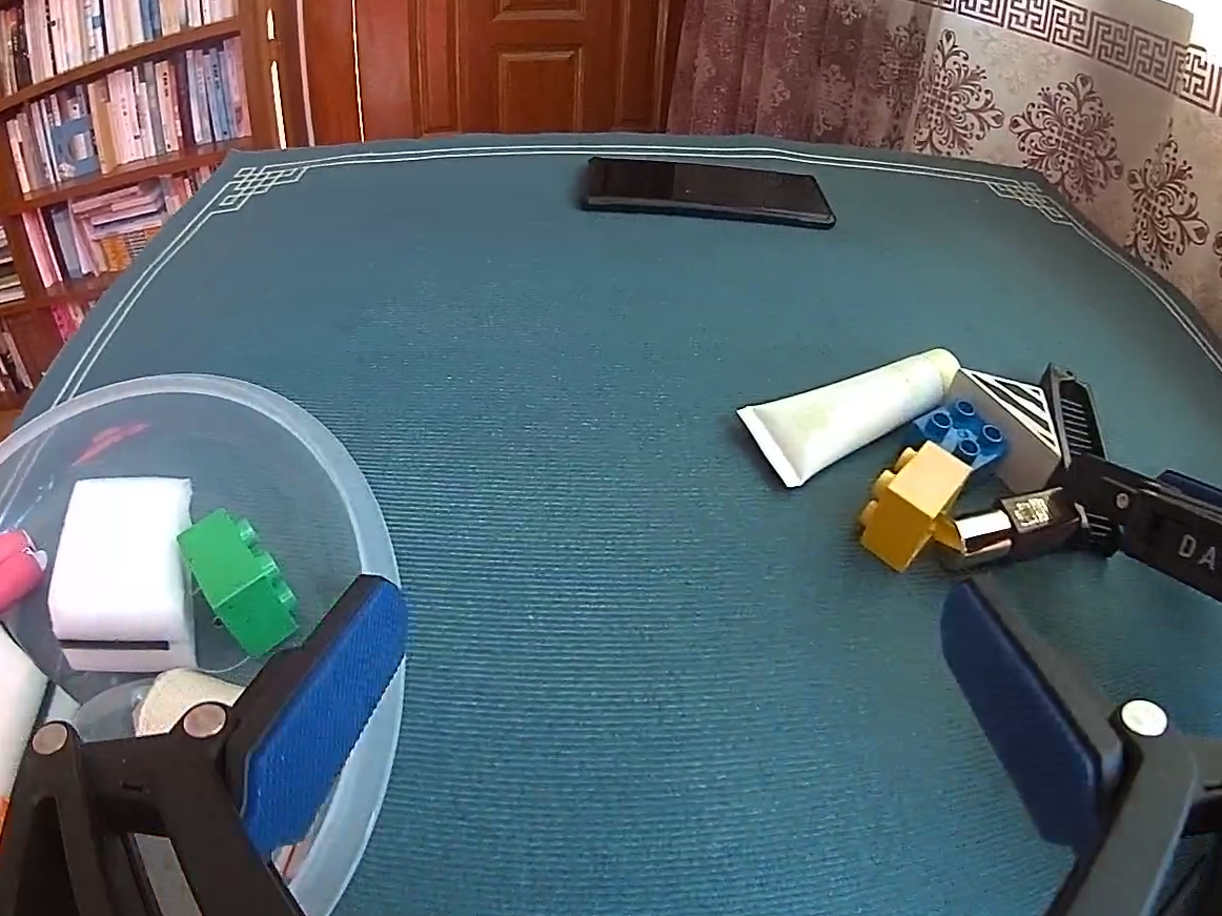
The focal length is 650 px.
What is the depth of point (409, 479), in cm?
22.0
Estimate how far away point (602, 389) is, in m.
0.266
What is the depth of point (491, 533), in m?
0.207
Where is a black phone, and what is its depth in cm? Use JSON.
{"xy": [708, 192], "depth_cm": 40.7}
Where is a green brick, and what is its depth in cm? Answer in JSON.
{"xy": [240, 582], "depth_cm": 14.1}
